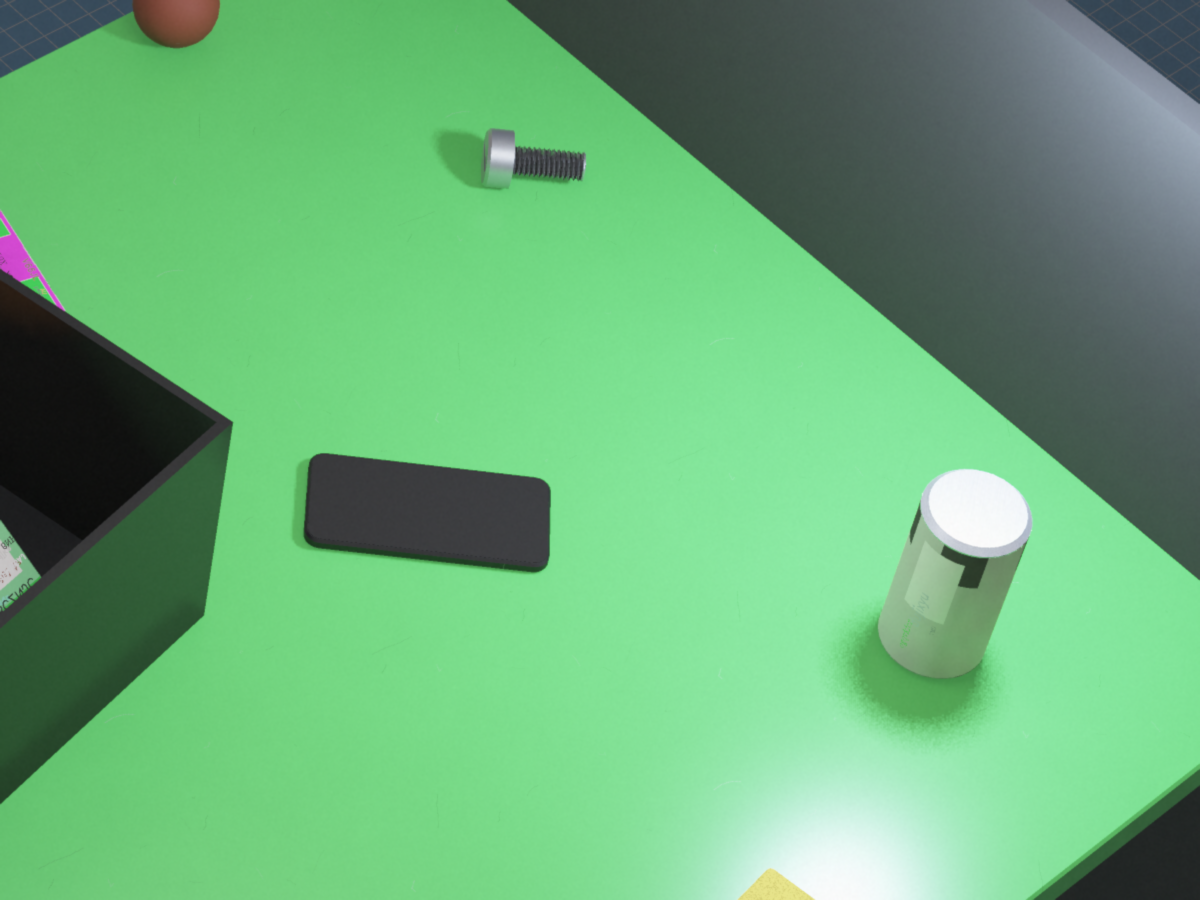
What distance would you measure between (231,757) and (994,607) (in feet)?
1.483

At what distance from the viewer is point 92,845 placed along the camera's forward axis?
7.289 feet

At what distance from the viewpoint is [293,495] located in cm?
241.1

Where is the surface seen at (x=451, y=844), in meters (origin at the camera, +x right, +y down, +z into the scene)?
(-0.083, 0.220, 2.263)

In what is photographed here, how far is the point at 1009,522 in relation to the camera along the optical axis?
7.634 ft

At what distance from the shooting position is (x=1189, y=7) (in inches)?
152.27

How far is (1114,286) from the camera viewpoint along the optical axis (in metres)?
2.421

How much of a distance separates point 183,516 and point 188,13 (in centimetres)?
49.5

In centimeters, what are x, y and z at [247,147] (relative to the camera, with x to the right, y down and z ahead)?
(-22.6, -19.4, 259.6)

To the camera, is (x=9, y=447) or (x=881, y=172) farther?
(x=881, y=172)

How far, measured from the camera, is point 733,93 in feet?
8.527

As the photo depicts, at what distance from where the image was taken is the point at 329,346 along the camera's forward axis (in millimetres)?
2495

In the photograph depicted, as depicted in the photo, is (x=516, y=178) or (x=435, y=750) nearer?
(x=435, y=750)

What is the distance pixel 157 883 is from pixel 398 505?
0.308 metres

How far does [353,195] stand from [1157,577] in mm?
563

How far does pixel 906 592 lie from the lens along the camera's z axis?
2.362 m

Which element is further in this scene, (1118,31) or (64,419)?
(1118,31)
